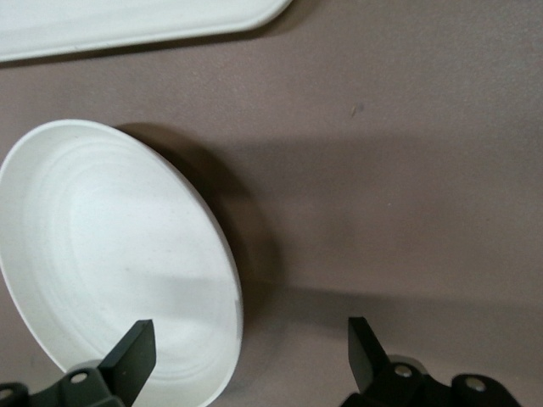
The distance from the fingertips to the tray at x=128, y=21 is 16.7cm.
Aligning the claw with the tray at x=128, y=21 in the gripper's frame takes 6.4cm left and 15.3cm up.
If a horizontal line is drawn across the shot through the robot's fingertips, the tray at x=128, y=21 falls above it.
